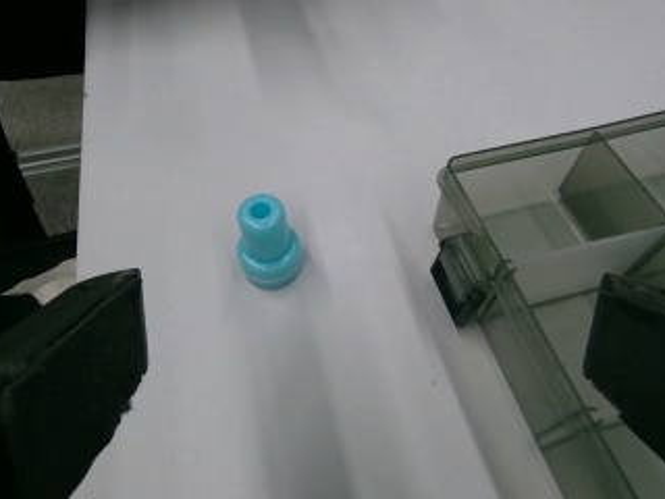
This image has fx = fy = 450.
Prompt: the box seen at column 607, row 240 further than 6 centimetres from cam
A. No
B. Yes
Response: B

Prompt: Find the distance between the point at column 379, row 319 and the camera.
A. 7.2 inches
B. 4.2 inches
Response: A

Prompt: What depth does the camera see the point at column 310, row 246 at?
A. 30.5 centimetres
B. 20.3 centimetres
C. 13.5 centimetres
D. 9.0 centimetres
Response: B

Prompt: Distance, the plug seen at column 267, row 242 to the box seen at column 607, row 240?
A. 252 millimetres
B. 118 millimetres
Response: B

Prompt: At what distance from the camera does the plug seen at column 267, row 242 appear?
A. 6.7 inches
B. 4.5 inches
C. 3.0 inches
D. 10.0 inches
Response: A

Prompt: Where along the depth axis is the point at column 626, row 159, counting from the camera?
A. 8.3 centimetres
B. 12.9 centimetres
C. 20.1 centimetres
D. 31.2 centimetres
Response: C

